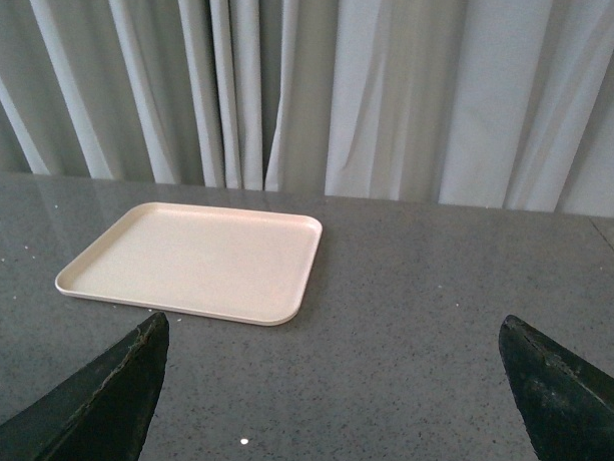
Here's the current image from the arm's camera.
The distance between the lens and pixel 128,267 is 52.2 cm.
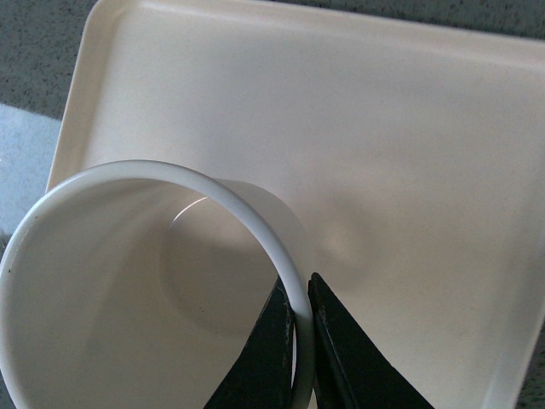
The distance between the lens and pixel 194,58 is 22.1 cm.
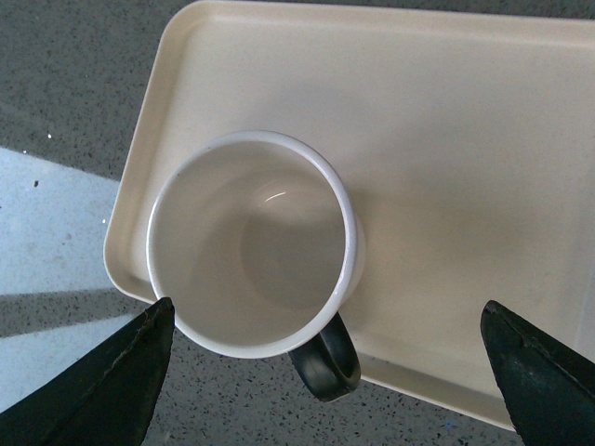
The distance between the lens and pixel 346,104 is 24.2 cm.
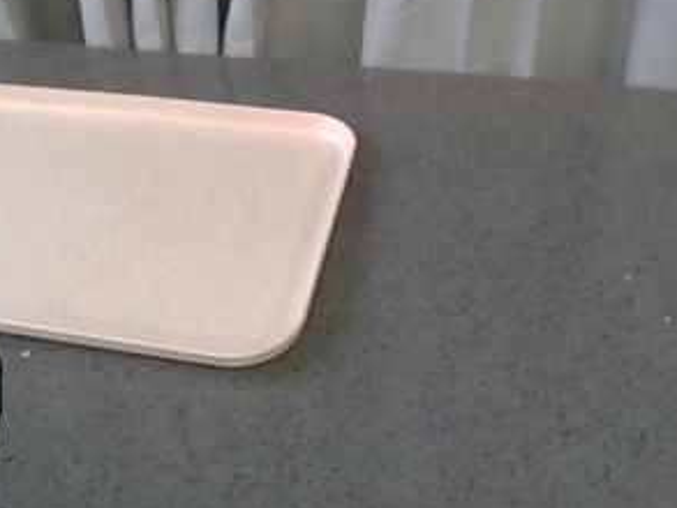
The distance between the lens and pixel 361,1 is 66.8 cm.
